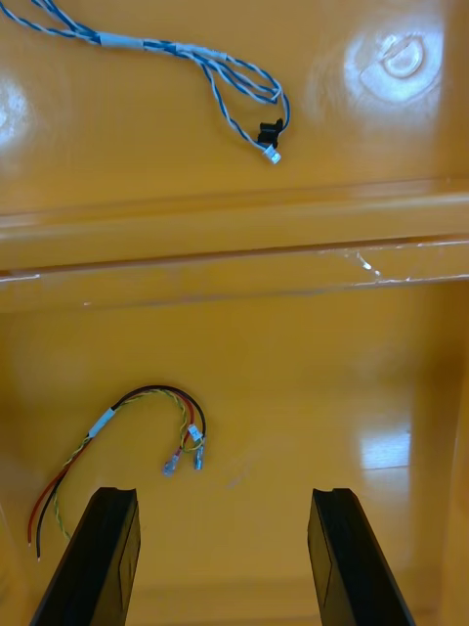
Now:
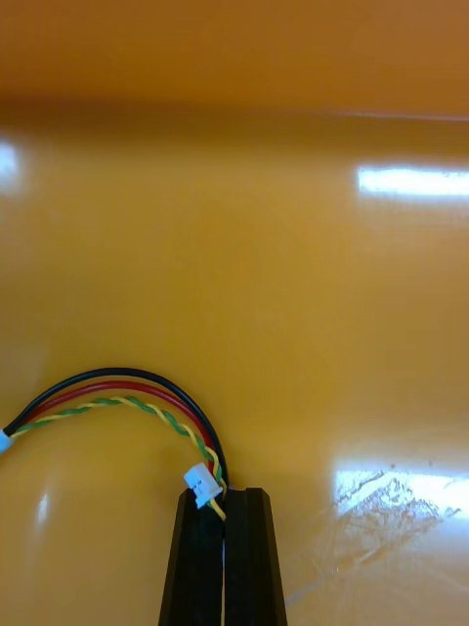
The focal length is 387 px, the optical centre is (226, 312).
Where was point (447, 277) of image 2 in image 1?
[278, 335]
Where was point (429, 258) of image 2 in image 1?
[268, 329]
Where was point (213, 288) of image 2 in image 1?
[175, 351]
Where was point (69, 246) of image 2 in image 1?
[112, 341]
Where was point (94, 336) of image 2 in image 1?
[127, 375]
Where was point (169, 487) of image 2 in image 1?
[168, 436]
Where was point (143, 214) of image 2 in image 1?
[141, 325]
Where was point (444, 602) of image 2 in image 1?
[308, 480]
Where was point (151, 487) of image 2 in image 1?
[161, 437]
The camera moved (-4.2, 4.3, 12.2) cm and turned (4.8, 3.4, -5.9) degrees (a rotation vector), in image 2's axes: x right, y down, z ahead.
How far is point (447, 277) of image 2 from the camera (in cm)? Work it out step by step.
Match in image 1: (278, 335)
Lens distortion: small
With the camera's turn undone = (278, 335) rotated by (-4.8, -3.4, 5.9) degrees = (251, 372)
Parallax in x = 251 - 447 = -196 px
Pixels from centre = 251 - 226 = 25 px
Depth = (focal length * move right - pixels from centre * move ahead) / parallax = (387 * (-4.2) - 25 * 12.2) / (-196) = (-1625.4 - 305) / (-196) = -1930.4 / (-196) = 9.8 cm
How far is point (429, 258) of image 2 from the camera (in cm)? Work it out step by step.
Match in image 1: (268, 329)
Lens distortion: small
With the camera's turn undone = (268, 329) rotated by (-4.8, -3.4, 5.9) degrees = (241, 365)
Parallax in x = 241 - 429 = -188 px
Pixels from centre = 241 - 226 = 15 px
Depth = (focal length * move right - pixels from centre * move ahead) / parallax = (387 * (-4.2) - 15 * 12.2) / (-188) = (-1625.4 - 183) / (-188) = -1808.4 / (-188) = 9.6 cm
